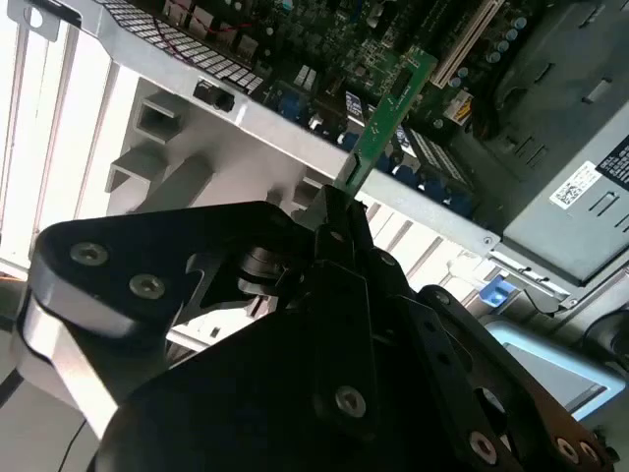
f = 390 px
deeper of the spot at (548, 356) and the spot at (595, 157) ... the spot at (548, 356)
the spot at (80, 69) distance from the spot at (548, 356) ... 22.6 in
depth reading for the spot at (111, 18) ... 7.1 in
depth reading for the spot at (291, 61) ... 11.7 in
line length the spot at (395, 341) to the spot at (111, 18) ... 7.5 in
